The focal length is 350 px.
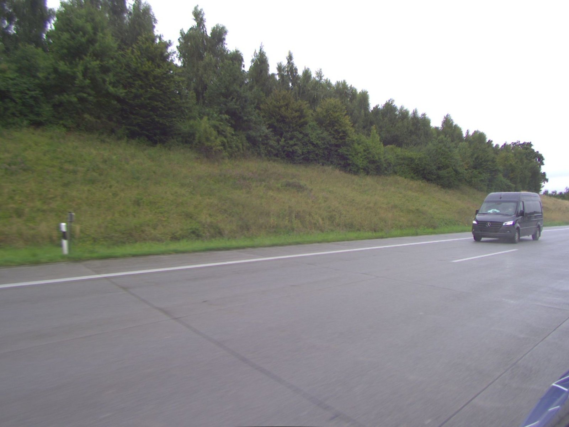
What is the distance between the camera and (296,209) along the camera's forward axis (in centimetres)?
2201

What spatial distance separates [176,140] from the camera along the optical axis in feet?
87.9

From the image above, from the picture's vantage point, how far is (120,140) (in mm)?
23956

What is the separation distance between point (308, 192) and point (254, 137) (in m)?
8.75

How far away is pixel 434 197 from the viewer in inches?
1615

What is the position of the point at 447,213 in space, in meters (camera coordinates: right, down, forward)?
(15.95, 0.00, 34.85)

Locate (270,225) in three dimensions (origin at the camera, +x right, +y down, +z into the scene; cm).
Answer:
(-81, 65, 1981)

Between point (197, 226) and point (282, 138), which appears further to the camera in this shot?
point (282, 138)

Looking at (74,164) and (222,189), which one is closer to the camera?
(74,164)

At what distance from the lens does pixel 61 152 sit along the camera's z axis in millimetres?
19221

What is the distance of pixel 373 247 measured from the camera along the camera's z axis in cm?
1435

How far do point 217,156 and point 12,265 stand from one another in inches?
772

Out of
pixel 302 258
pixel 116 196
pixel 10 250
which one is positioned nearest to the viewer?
pixel 302 258

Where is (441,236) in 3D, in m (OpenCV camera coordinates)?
(9.31, 1.30, 21.08)

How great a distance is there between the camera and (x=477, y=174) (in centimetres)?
6020

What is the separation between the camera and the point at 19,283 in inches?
269

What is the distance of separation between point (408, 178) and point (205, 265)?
4134 centimetres

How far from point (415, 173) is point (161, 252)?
42.3 m

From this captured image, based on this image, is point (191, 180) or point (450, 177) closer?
point (191, 180)

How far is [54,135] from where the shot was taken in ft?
68.9

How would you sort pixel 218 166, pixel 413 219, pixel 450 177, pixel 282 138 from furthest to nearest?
1. pixel 450 177
2. pixel 282 138
3. pixel 413 219
4. pixel 218 166

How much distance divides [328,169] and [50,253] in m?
28.7

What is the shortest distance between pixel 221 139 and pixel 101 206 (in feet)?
47.0
